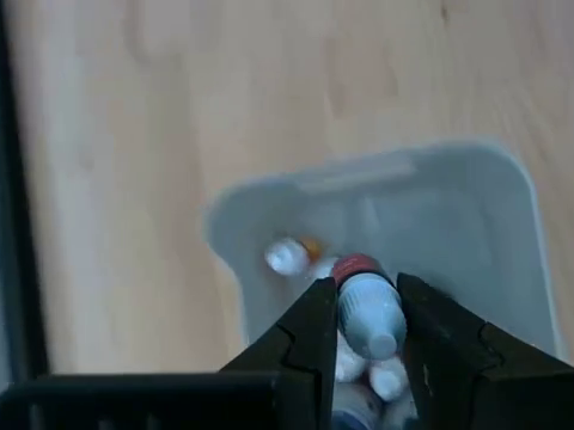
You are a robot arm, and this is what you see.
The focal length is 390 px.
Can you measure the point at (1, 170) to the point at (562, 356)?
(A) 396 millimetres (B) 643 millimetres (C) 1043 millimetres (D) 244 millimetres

(A)

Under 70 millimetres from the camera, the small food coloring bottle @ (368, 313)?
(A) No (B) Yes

(A)

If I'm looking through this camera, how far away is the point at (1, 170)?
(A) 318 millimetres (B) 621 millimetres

(A)

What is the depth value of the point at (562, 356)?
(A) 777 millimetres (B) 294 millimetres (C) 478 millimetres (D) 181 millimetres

(D)

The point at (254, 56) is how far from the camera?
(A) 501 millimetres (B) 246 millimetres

(B)

